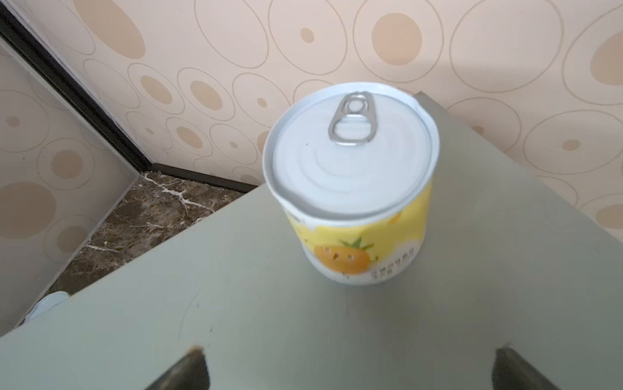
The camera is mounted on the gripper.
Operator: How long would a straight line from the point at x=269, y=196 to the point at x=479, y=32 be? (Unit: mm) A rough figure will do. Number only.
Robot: 266
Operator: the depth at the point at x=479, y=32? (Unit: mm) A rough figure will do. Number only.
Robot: 284
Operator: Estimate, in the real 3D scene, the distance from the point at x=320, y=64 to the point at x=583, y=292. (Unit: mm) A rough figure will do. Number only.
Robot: 362
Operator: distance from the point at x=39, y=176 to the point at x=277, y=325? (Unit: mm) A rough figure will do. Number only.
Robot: 743
